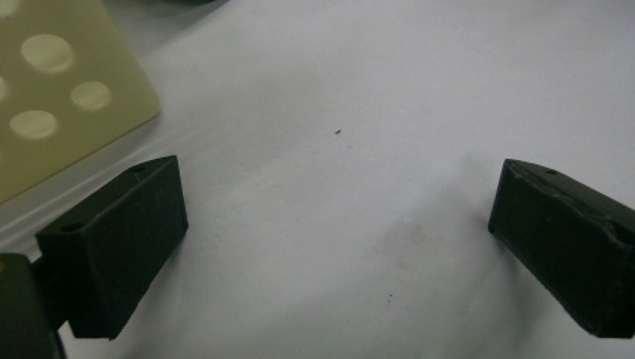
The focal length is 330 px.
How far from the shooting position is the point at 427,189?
0.102 meters

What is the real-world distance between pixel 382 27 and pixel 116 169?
111 millimetres

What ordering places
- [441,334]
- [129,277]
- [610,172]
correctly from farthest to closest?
[610,172] > [441,334] > [129,277]

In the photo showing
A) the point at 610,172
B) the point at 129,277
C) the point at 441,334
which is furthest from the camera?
the point at 610,172

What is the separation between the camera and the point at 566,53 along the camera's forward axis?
12.8 centimetres

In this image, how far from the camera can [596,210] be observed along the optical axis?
0.060 metres

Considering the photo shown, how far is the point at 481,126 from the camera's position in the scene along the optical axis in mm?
112

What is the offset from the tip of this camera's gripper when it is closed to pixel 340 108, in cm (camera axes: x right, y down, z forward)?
(-0.2, -2.7, 0.3)

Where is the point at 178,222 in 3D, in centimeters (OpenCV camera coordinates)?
(-3.8, 1.1, 8.8)

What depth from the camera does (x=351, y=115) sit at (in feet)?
0.371

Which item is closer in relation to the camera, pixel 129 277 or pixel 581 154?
pixel 129 277

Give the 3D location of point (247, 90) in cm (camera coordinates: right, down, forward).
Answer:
(-2.5, -3.2, 11.7)

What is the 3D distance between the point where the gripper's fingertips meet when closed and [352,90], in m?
0.035

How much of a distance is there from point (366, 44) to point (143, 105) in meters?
0.084

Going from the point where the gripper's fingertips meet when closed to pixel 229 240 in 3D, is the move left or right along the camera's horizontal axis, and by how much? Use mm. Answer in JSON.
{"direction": "left", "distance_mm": 35}

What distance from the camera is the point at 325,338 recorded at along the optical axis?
0.084 m

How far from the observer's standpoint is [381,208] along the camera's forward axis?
3.90 inches

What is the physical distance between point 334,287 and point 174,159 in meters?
0.055

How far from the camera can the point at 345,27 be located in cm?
13.0

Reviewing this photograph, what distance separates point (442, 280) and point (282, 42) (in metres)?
0.101

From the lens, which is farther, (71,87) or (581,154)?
(581,154)

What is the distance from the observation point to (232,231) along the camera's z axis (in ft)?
0.314

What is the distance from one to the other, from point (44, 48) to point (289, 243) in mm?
75

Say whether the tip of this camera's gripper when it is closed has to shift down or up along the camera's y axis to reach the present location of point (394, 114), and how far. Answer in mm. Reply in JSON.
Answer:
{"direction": "up", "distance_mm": 25}

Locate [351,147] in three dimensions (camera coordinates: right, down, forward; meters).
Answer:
(0.011, -0.011, 0.108)

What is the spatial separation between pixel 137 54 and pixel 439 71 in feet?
0.375
